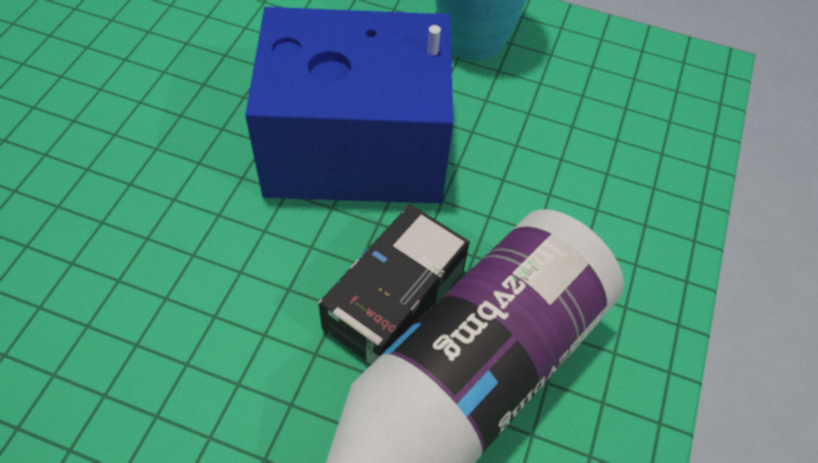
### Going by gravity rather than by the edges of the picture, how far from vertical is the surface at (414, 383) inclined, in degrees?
81 degrees

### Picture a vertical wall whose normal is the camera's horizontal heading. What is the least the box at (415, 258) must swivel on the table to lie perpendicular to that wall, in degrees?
33 degrees

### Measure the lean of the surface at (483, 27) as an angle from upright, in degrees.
10 degrees

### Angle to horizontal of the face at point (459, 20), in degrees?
80 degrees

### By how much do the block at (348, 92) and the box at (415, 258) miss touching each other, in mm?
23 millimetres

